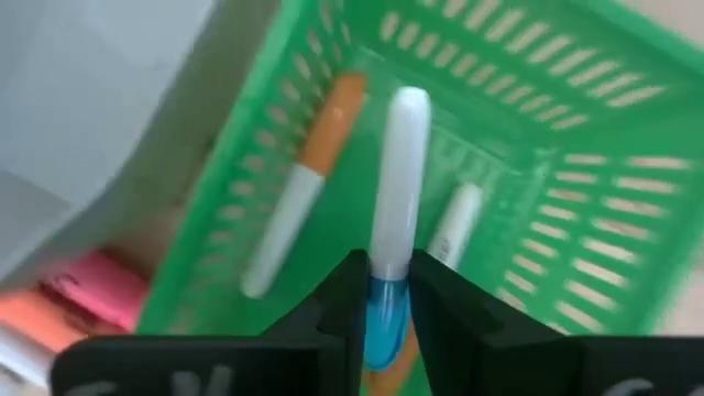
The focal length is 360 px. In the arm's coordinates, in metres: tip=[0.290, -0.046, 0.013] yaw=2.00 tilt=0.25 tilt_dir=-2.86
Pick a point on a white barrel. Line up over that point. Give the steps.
White barrel: at (400, 154)
Spot straight below the gripper: (387, 260)
Offset right in the picture ≈ 0.000 m
Offset up in the picture ≈ 0.032 m
Picture right, in the arm's axes = (cos(yaw), sin(yaw)) = (cos(2.00), sin(2.00)) = (-0.416, 0.909)
Picture up, in the arm's axes = (-sin(yaw), cos(yaw)) = (-0.909, -0.416)
Move = offset right · picture right + offset up · picture up = 0.000 · (-0.416, 0.909) + 0.032 · (-0.909, -0.416) = (-0.029, -0.013) m
Goal = tip + move = (0.290, -0.046) + (-0.029, -0.013) = (0.261, -0.059) m
Length of the move = √((-0.029)² + (-0.013)²) = 0.032 m
Lined up before moving (within 0.02 m)? 0.032 ≥ 0.02, so no
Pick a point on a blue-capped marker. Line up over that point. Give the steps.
Blue-capped marker: at (397, 188)
Spot straight below the gripper: (387, 260)
Offset right in the picture ≈ 0.000 m
Offset up in the picture ≈ 0.023 m
Picture right, in the arm's axes = (cos(yaw), sin(yaw)) = (cos(2.00), sin(2.00)) = (-0.416, 0.909)
Picture up, in the arm's axes = (-sin(yaw), cos(yaw)) = (-0.909, -0.416)
Move = offset right · picture right + offset up · picture up = 0.000 · (-0.416, 0.909) + 0.023 · (-0.909, -0.416) = (-0.021, -0.010) m
Goal = tip + move = (0.290, -0.046) + (-0.021, -0.010) = (0.269, -0.056) m
Length of the move = √((-0.021)² + (-0.010)²) = 0.023 m
Lined up before moving (within 0.02 m)? 0.023 ≥ 0.02, so no
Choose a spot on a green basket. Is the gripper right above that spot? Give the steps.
Green basket: at (517, 143)
Spot straight below the gripper: (387, 260)
Offset right in the picture ≈ 0.051 m
Offset up in the picture ≈ 0.037 m
Picture right, in the arm's axes = (cos(yaw), sin(yaw)) = (cos(2.00), sin(2.00)) = (-0.416, 0.909)
Picture up, in the arm's axes = (-sin(yaw), cos(yaw)) = (-0.909, -0.416)
Move = offset right · picture right + offset up · picture up = 0.051 · (-0.416, 0.909) + 0.037 · (-0.909, -0.416) = (-0.055, 0.031) m
Goal = tip + move = (0.290, -0.046) + (-0.055, 0.031) = (0.235, -0.015) m
Length of the move = √((-0.055)² + 0.031²) = 0.063 m
Lined up (within 0.02 m)? 0.063 ≥ 0.02, so no
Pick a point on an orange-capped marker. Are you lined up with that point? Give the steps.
Orange-capped marker: at (303, 188)
Spot straight below the gripper: (387, 260)
Offset right in the picture ≈ -0.027 m
Offset up in the picture ≈ 0.020 m
Picture right, in the arm's axes = (cos(yaw), sin(yaw)) = (cos(2.00), sin(2.00)) = (-0.416, 0.909)
Picture up, in the arm's axes = (-sin(yaw), cos(yaw)) = (-0.909, -0.416)
Move = offset right · picture right + offset up · picture up = -0.027 · (-0.416, 0.909) + 0.020 · (-0.909, -0.416) = (-0.007, -0.033) m
Goal = tip + move = (0.290, -0.046) + (-0.007, -0.033) = (0.283, -0.079) m
Length of the move = √((-0.007)² + (-0.033)²) = 0.034 m
Lined up (within 0.02 m)? 0.034 ≥ 0.02, so no
